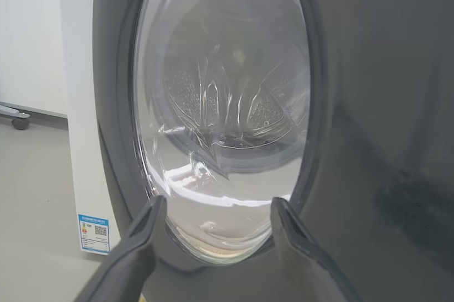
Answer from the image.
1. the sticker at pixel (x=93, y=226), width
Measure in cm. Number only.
6.2
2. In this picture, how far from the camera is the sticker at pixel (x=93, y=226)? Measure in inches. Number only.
22.3
